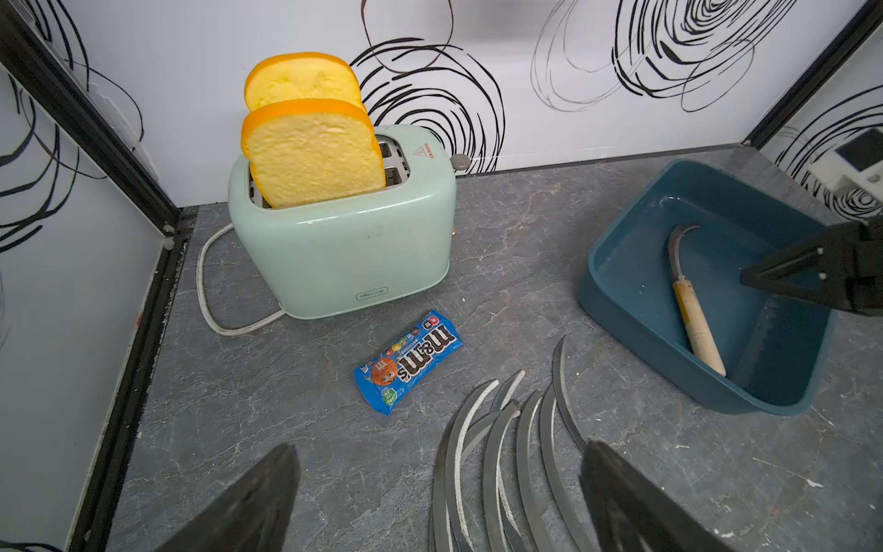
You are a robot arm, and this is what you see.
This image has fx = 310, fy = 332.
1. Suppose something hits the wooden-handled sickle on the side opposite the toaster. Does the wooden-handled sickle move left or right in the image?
left
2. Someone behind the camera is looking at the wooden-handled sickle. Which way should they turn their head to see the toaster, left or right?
left
